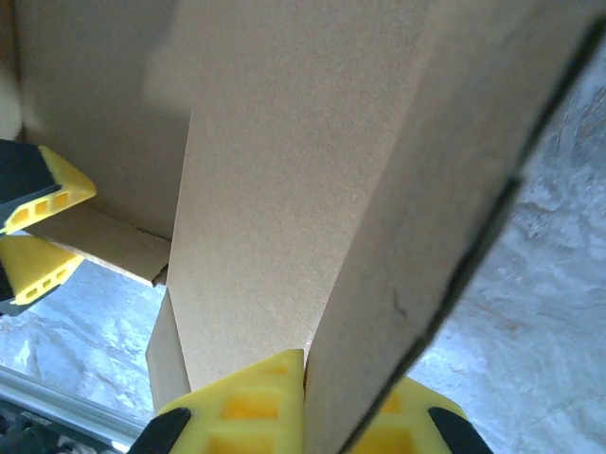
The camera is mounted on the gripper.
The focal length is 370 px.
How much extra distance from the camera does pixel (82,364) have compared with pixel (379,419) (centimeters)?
Close to 33.1 centimetres.

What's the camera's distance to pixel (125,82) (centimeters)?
Estimated at 25.5 centimetres.

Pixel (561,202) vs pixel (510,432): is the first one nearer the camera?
yes

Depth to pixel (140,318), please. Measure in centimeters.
35.3 centimetres, roughly.

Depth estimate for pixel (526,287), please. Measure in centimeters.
Pixel (526,287) sits about 23.6 centimetres away.

